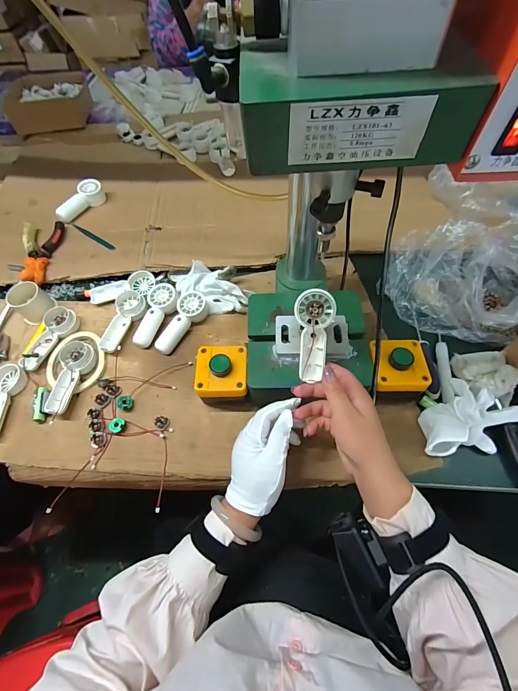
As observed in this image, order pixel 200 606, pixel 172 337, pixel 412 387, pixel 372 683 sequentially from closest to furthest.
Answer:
1. pixel 372 683
2. pixel 200 606
3. pixel 412 387
4. pixel 172 337

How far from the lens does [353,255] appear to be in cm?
59.2

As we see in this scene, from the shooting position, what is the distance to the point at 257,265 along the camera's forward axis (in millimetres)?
581

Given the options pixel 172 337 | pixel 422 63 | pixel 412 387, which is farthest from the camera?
pixel 172 337

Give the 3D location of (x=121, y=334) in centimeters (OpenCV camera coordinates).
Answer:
(-22.1, -1.8, 52.6)

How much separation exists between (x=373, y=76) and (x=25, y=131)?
103.3cm

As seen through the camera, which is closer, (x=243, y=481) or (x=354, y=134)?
(x=354, y=134)

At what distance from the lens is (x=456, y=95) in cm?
15.5

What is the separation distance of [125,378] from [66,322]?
14.1 centimetres

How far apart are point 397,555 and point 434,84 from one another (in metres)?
0.36

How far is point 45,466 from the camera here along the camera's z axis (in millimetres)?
435

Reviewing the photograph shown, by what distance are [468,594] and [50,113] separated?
1213 millimetres

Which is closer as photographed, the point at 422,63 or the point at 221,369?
the point at 422,63

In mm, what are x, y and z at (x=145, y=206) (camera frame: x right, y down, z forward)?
(-241, -296, 697)

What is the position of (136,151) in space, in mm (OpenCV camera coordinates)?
(-309, -490, 830)

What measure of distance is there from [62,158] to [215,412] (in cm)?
77.9

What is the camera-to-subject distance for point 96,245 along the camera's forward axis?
625mm

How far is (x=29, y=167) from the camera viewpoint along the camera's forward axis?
2.540 ft

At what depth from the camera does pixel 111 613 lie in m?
0.32

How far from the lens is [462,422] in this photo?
15.58 inches

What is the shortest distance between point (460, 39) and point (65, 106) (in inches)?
38.66

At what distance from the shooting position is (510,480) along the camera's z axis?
0.40 metres

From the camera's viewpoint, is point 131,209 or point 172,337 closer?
point 172,337
